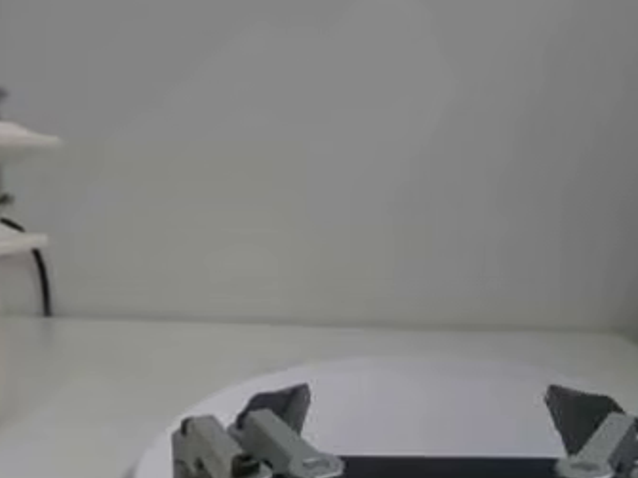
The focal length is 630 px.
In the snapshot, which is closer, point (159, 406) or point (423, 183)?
point (159, 406)

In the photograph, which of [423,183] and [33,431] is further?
[423,183]

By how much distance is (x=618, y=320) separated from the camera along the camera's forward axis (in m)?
0.683

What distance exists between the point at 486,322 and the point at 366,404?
0.942 feet

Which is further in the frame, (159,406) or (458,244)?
(458,244)

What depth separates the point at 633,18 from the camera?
2.076 ft

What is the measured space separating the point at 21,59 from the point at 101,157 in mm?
124

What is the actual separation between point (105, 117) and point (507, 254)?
0.456 metres

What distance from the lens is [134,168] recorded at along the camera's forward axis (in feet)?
2.278

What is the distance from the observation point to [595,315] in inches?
26.92

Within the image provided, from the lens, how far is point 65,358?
1.917ft

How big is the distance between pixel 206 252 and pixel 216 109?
0.503 feet

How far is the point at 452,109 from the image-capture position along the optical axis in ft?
2.162

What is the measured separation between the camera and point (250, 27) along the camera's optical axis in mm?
664

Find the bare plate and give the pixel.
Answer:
(162, 471)

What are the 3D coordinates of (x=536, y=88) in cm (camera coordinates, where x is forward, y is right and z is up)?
(65.1, 23.5, 16.3)

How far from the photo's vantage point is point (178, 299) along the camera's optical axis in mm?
713

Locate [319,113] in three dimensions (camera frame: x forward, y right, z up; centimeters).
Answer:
(67.0, 0.2, 13.3)
